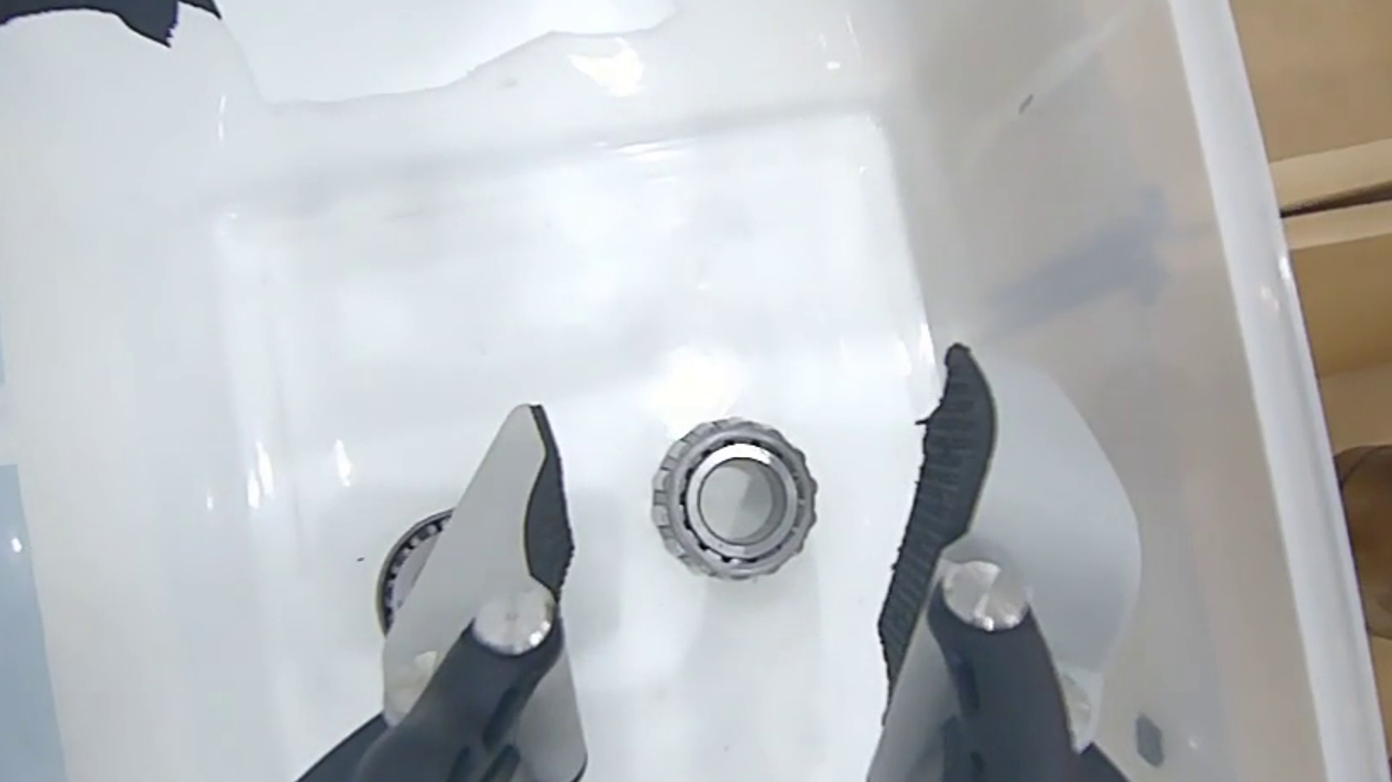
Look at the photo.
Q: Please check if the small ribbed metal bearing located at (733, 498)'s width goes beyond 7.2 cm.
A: No.
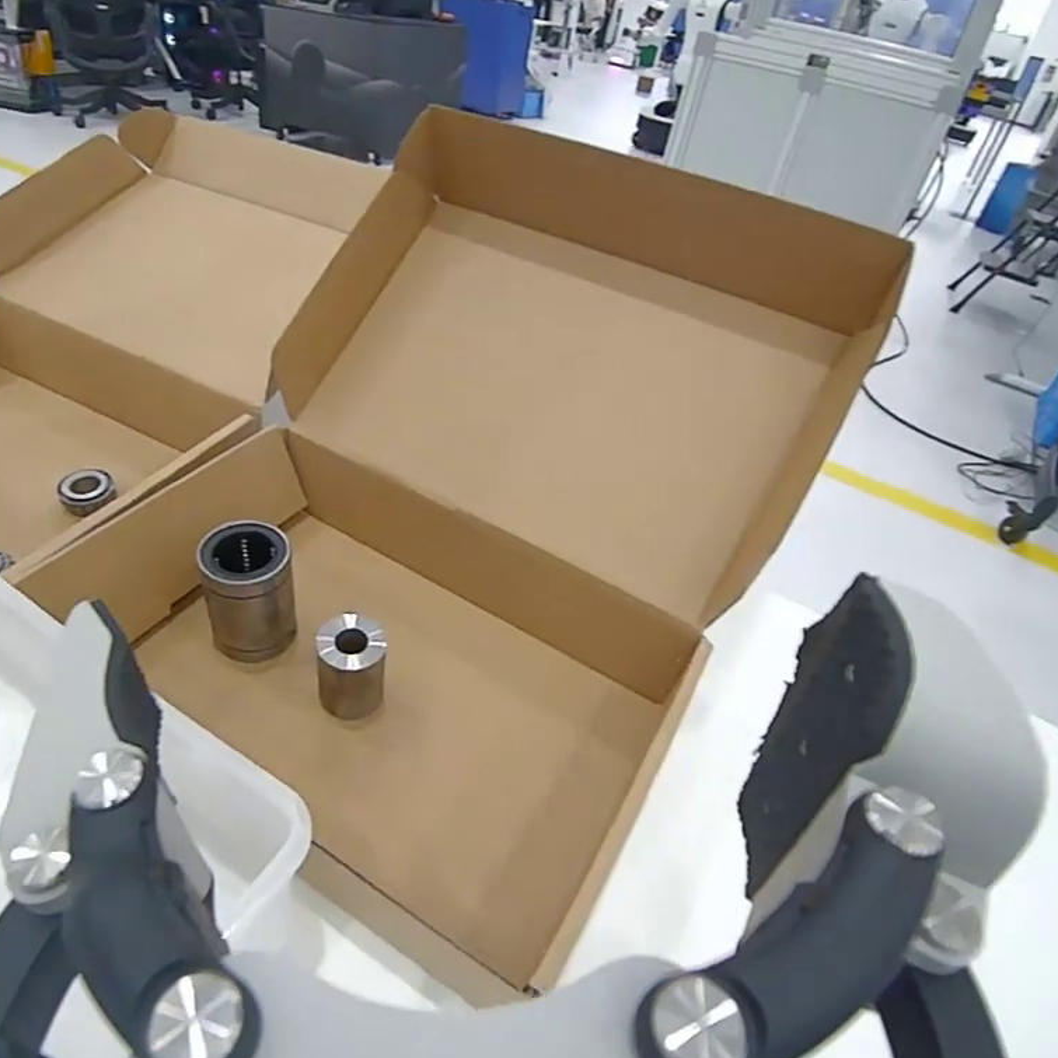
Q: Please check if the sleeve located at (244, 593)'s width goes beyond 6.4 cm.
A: No.
